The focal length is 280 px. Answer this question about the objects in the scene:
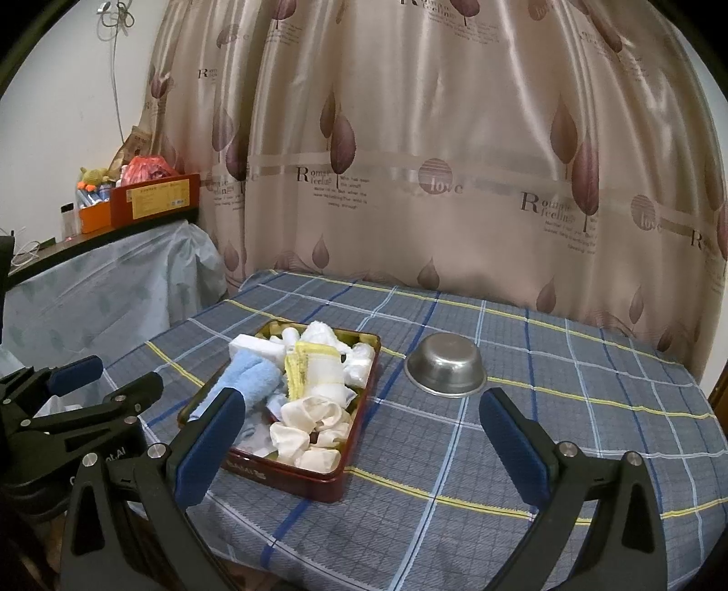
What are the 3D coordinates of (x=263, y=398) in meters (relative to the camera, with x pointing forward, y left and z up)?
(0.271, 0.103, -0.094)

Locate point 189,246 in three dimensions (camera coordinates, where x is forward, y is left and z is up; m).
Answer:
(0.834, 0.605, 0.217)

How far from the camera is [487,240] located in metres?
0.54

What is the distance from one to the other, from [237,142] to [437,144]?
49.8 cm

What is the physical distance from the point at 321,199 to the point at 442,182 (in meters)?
0.30

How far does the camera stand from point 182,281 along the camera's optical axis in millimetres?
817

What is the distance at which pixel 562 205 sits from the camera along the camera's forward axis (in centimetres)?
42.6

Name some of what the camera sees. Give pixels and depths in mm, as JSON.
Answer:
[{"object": "red tin", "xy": [282, 473], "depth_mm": 198}, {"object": "small steel bowl", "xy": [448, 368], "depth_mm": 354}, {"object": "table", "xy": [546, 409], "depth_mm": 308}, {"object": "white folded block", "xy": [255, 346], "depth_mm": 312}, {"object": "rolled light-blue towel", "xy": [255, 377], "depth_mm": 269}]

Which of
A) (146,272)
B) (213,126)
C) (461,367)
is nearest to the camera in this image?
(461,367)

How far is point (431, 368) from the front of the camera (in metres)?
0.36

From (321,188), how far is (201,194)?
53.4 cm

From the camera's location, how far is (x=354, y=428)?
0.24m

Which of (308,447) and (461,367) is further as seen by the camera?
(461,367)

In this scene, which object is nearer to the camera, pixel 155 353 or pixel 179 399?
pixel 179 399

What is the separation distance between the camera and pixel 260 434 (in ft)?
0.85

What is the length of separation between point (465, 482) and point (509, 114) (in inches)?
24.20

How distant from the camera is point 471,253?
1.829 feet

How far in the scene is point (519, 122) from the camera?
15.73 inches
